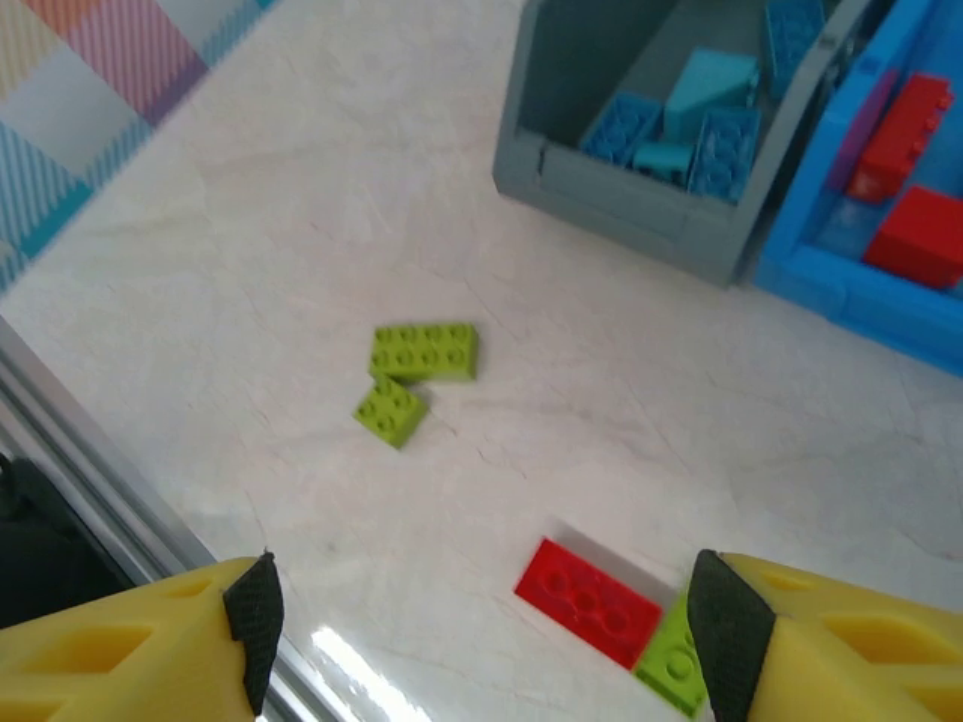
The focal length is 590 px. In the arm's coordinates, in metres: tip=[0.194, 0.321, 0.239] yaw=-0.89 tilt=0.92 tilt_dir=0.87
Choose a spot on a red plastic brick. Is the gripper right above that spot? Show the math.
Red plastic brick: at (593, 605)
Spot straight below the gripper: (591, 619)
Error right in the picture: about 0.001 m
Error up in the picture: about 0.006 m
Picture right, in the arm's axes = (cos(yaw), sin(yaw)) = (cos(-0.89), sin(-0.89)) = (0.629, -0.777)
Picture up, in the arm's axes = (-sin(yaw), cos(yaw)) = (0.777, 0.629)
Move = error right * picture right + error up * picture up = 0.001 * (0.629, -0.777) + 0.006 * (0.777, 0.629) = (0.005, 0.003) m
New position = tip + move = (0.194, 0.321) + (0.005, 0.003) = (0.199, 0.324) m
Length of the move = sqrt(0.005^2 + 0.003^2) = 0.006 m
Lined up (within 0.02 m)? 0.006 < 0.02, so yes
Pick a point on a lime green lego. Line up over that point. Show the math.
Lime green lego: at (388, 412)
Spot straight below the gripper: (591, 619)
Error right in the picture: about -0.106 m
Error up in the picture: about 0.113 m
Picture right, in the arm's axes = (cos(yaw), sin(yaw)) = (cos(-0.89), sin(-0.89)) = (0.629, -0.777)
Picture up, in the arm's axes = (-sin(yaw), cos(yaw)) = (0.777, 0.629)
Move = error right * picture right + error up * picture up = -0.106 * (0.629, -0.777) + 0.113 * (0.777, 0.629) = (0.021, 0.153) m
New position = tip + move = (0.194, 0.321) + (0.021, 0.153) = (0.215, 0.474) m
Length of the move = sqrt(0.021^2 + 0.153^2) = 0.154 m
Lined up before moving (within 0.02 m)? 0.154 >= 0.02, so no
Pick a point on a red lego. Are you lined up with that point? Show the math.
Red lego: at (894, 149)
Spot straight below the gripper: (591, 619)
Error right in the picture: about 0.179 m
Error up in the picture: about 0.219 m
Picture right, in the arm's axes = (cos(yaw), sin(yaw)) = (cos(-0.89), sin(-0.89)) = (0.629, -0.777)
Picture up, in the arm's axes = (-sin(yaw), cos(yaw)) = (0.777, 0.629)
Move = error right * picture right + error up * picture up = 0.179 * (0.629, -0.777) + 0.219 * (0.777, 0.629) = (0.283, -0.001) m
New position = tip + move = (0.194, 0.321) + (0.283, -0.001) = (0.477, 0.320) m
Length of the move = sqrt(0.283^2 + (-0.001)^2) = 0.283 m
Lined up (within 0.02 m)? 0.283 >= 0.02, so no
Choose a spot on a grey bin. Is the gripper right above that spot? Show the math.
Grey bin: at (583, 51)
Spot straight below the gripper: (591, 619)
Error right in the picture: about 0.029 m
Error up in the picture: about 0.314 m
Picture right, in the arm's axes = (cos(yaw), sin(yaw)) = (cos(-0.89), sin(-0.89)) = (0.629, -0.777)
Picture up, in the arm's axes = (-sin(yaw), cos(yaw)) = (0.777, 0.629)
Move = error right * picture right + error up * picture up = 0.029 * (0.629, -0.777) + 0.314 * (0.777, 0.629) = (0.262, 0.175) m
New position = tip + move = (0.194, 0.321) + (0.262, 0.175) = (0.456, 0.496) m
Length of the move = sqrt(0.262^2 + 0.175^2) = 0.315 m
Lined up (within 0.02 m)? 0.315 >= 0.02, so no
